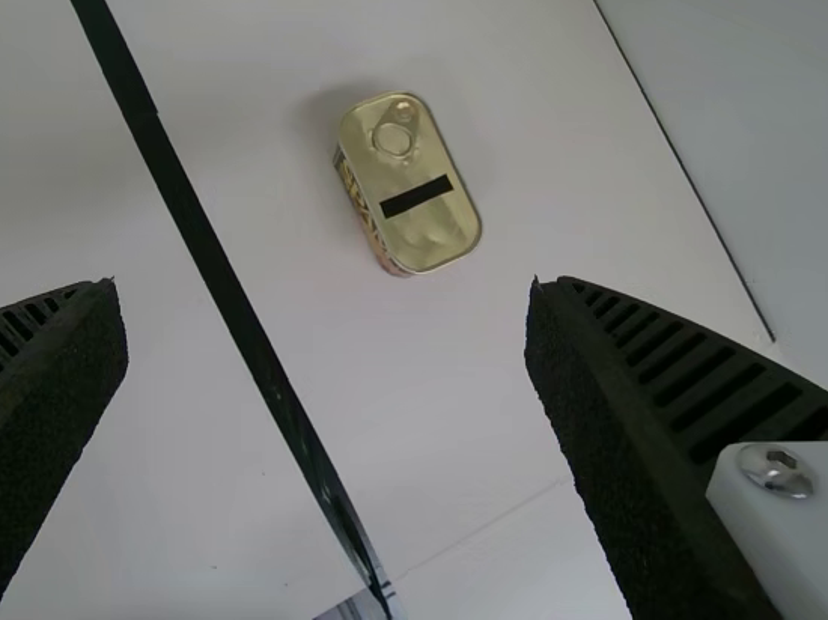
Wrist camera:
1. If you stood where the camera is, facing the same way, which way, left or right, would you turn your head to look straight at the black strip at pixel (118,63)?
Left
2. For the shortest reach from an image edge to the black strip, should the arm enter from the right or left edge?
Left
